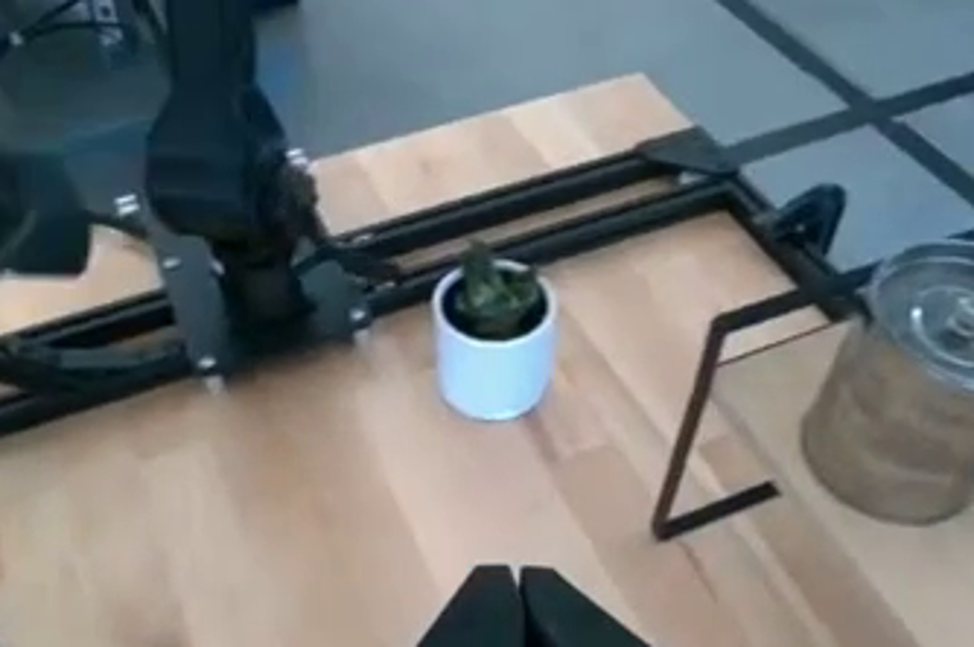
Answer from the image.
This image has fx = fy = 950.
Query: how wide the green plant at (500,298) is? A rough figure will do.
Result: 0.05 meters
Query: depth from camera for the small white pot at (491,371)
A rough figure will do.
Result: 0.58 meters
